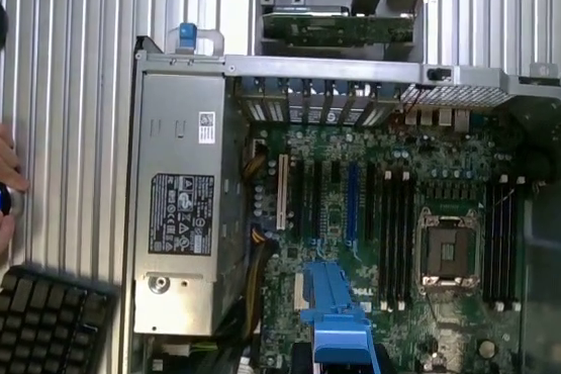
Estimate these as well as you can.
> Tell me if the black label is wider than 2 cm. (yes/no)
yes
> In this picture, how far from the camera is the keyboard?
roughly 44.5 cm
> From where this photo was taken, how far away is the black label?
roughly 31.9 cm
